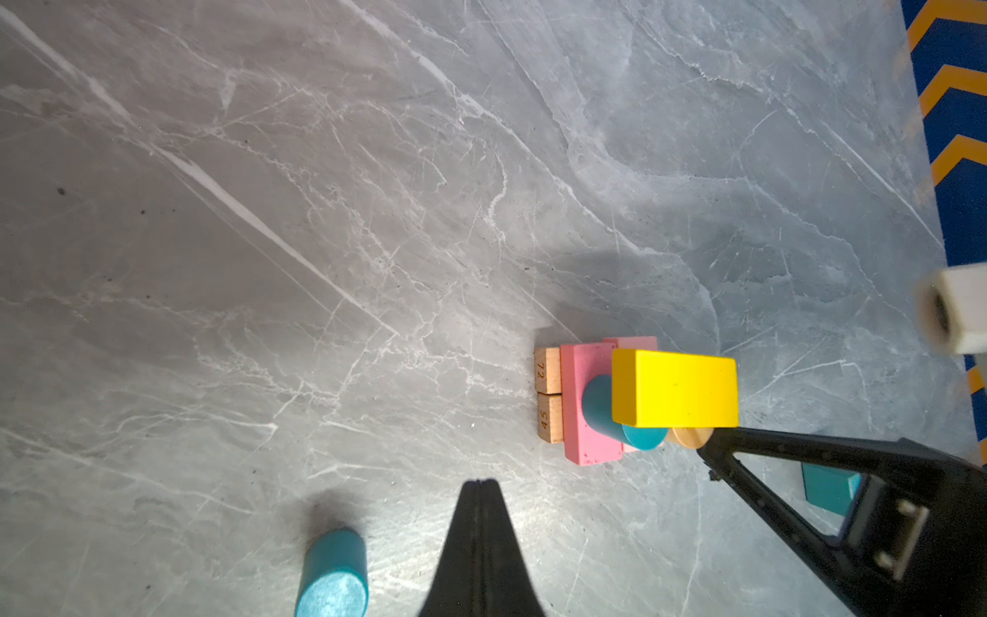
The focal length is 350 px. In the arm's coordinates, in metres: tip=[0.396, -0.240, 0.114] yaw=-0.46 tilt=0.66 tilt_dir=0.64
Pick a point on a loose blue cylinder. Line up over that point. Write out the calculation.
Loose blue cylinder: pixel (333, 574)
Where the gripper would land: (416, 424)
Gap right in the image ≈ -0.038 m
Gap up in the image ≈ -0.048 m
Image right, in the arm's axes = (cos(yaw), sin(yaw)) = (cos(-0.46), sin(-0.46)) = (0.896, -0.444)
Image up, in the arm's axes = (-sin(yaw), cos(yaw)) = (0.444, 0.896)
Move = gap right × image right + gap up × image up = -0.038 × (0.896, -0.444) + (-0.048) × (0.444, 0.896) = (-0.055, -0.026) m
Goal = tip + move = (0.396, -0.240) + (-0.055, -0.026) = (0.341, -0.266) m
Length of the move = √((-0.055)² + (-0.026)²) = 0.061 m
Lined up before the move (within 0.02 m)? 0.061 ≥ 0.02, so no
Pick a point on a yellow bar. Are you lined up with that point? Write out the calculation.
Yellow bar: pixel (672, 387)
Where the gripper would land: (416, 424)
Gap right in the image ≈ 0.097 m
Gap up in the image ≈ 0.022 m
Image right, in the arm's axes = (cos(yaw), sin(yaw)) = (cos(-0.46), sin(-0.46)) = (0.896, -0.444)
Image up, in the arm's axes = (-sin(yaw), cos(yaw)) = (0.444, 0.896)
Move = gap right × image right + gap up × image up = 0.097 × (0.896, -0.444) + 0.022 × (0.444, 0.896) = (0.097, -0.023) m
Goal = tip + move = (0.396, -0.240) + (0.097, -0.023) = (0.493, -0.263) m
Length of the move = √(0.097² + (-0.023)²) = 0.100 m
Lined up (within 0.02 m)? 0.100 ≥ 0.02, so no
